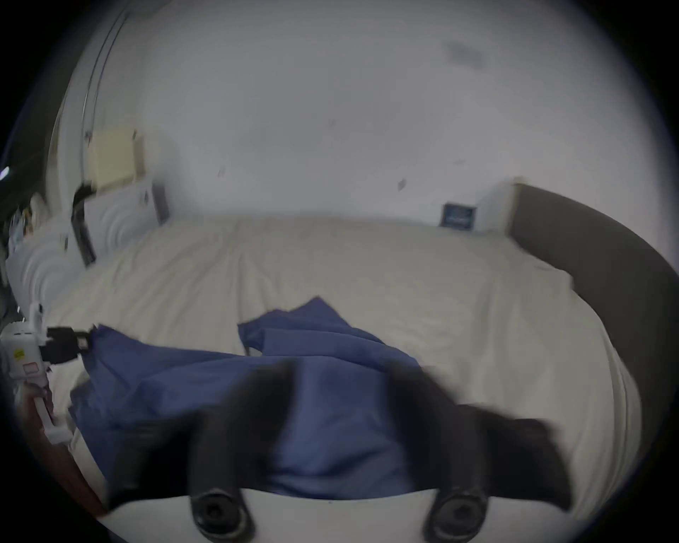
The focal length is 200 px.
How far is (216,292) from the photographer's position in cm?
36.5

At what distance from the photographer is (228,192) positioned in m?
0.986

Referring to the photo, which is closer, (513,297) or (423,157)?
(513,297)

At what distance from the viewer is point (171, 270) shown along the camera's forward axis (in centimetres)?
41.9

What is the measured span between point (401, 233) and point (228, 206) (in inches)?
38.08

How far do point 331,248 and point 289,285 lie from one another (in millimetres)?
202

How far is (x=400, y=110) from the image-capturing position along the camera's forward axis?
2.215 feet

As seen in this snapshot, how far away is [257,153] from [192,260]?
68.9 centimetres

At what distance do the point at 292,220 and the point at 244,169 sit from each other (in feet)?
1.583

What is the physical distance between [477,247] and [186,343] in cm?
88.5

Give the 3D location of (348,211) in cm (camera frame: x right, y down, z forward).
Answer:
(4.5, -29.3, 94.9)

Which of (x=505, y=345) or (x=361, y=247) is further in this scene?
(x=361, y=247)

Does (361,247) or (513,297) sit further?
(361,247)

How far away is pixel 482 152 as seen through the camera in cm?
68.0

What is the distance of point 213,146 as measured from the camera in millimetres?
853

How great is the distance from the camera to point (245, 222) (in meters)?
0.766

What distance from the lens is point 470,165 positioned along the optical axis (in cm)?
72.9

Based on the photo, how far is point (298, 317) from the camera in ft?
0.990

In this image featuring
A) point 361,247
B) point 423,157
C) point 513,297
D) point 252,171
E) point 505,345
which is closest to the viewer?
point 505,345

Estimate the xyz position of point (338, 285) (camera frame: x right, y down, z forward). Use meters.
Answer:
(-0.002, 0.029, 0.408)

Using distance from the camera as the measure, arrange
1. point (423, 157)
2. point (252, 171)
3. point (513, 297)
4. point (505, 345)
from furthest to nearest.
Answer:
point (252, 171) → point (423, 157) → point (513, 297) → point (505, 345)

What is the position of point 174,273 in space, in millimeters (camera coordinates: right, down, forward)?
(-428, 4, 410)

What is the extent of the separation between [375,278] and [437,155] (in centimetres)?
72.3
